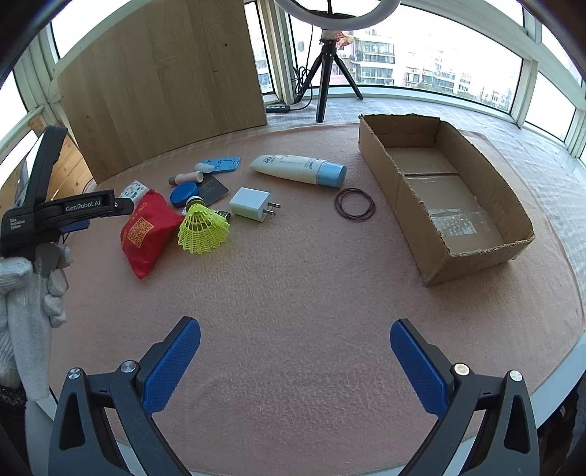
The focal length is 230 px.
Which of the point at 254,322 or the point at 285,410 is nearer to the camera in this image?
the point at 285,410

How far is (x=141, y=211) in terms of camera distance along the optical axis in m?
0.26

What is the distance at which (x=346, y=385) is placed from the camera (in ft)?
0.57

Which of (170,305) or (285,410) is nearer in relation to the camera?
(285,410)

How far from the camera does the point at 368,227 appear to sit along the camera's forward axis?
0.842 feet

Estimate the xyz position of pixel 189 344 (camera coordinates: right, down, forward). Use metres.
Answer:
(-0.050, 0.043, 0.092)

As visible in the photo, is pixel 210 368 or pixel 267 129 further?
pixel 267 129

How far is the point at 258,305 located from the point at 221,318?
0.04m

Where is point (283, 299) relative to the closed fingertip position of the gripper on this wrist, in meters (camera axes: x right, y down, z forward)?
(-0.012, 0.009, 0.096)

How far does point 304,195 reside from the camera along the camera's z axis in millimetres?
297

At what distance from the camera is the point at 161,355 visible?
0.07m

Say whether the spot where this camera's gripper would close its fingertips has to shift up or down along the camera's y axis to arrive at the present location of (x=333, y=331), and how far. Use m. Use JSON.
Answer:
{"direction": "down", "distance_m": 0.036}

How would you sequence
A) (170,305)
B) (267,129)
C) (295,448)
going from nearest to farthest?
(295,448) → (170,305) → (267,129)

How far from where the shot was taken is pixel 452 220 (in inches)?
9.49

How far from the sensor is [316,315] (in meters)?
0.21

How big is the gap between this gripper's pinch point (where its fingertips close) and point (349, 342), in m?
0.09

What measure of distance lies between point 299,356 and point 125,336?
226mm

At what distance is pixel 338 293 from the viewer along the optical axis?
0.724ft

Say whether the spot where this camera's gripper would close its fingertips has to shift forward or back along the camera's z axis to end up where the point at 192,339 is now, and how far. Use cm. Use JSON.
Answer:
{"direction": "back", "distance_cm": 3.3}

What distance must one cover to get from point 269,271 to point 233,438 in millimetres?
180

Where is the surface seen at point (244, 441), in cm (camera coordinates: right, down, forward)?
(-4.6, 17.3, 15.1)

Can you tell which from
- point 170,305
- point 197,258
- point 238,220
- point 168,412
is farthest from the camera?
point 238,220

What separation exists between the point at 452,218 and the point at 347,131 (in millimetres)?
255

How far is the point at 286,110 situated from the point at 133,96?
37.8cm

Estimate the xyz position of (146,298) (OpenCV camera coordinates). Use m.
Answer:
(-0.192, 0.058, 0.245)

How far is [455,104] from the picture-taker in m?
0.45

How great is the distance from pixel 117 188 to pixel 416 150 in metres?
0.66
